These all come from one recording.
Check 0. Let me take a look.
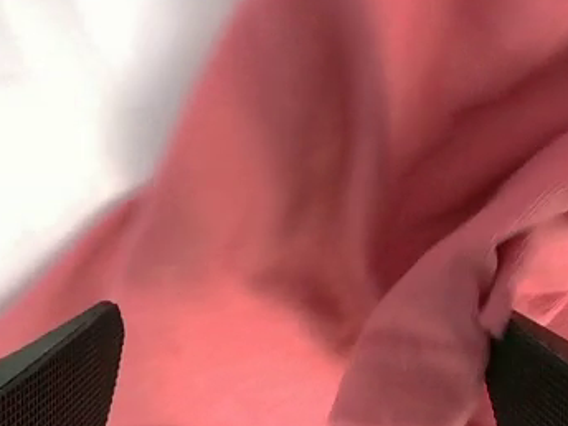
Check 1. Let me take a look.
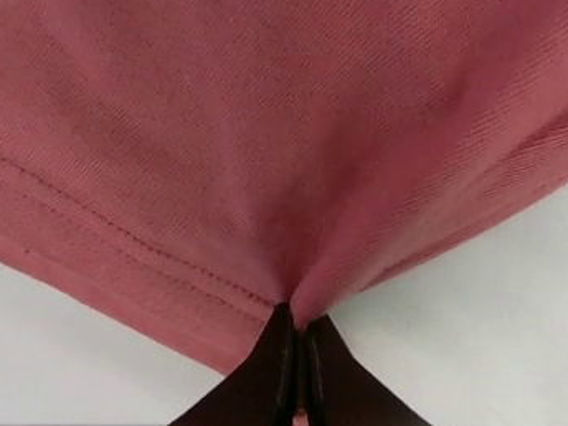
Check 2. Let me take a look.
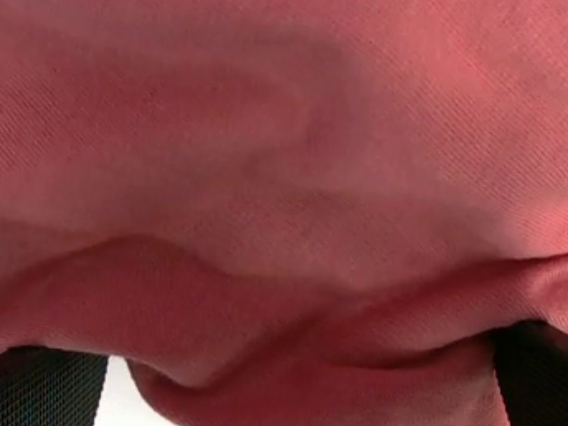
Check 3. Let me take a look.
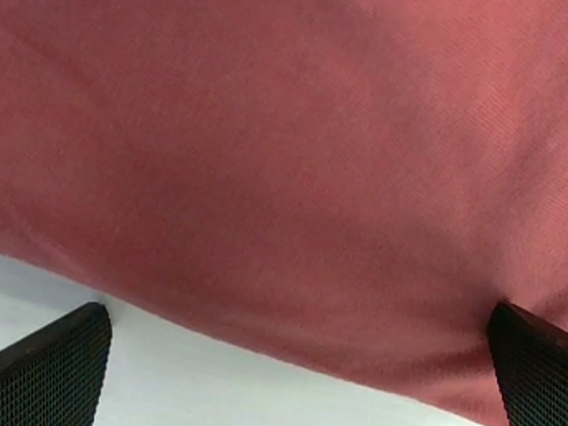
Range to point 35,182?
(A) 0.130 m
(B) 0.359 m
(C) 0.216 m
A
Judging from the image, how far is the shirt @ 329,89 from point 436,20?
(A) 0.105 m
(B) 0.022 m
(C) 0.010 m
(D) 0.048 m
B
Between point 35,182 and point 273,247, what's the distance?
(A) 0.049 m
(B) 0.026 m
A
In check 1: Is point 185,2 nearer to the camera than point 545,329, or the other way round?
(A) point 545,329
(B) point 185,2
B
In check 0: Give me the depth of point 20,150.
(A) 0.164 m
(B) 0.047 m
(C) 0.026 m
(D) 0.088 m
A
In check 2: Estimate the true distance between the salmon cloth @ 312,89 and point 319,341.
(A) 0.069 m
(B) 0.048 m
B
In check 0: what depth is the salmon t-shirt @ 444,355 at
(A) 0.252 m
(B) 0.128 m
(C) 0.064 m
B
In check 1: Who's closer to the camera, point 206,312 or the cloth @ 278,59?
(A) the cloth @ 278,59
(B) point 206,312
A
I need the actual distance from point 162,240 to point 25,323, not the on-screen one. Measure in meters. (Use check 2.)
0.028 m.
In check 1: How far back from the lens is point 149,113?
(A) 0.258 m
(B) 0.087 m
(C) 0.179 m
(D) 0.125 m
D
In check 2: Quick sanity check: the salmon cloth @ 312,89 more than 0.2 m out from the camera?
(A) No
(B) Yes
A
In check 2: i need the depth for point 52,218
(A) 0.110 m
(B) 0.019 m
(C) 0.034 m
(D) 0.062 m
A
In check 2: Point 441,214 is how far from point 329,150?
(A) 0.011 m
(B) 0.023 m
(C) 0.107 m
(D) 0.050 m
B
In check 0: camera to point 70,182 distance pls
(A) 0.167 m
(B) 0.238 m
A
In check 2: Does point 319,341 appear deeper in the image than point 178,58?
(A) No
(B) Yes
B
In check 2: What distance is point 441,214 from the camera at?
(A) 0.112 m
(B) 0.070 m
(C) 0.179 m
A
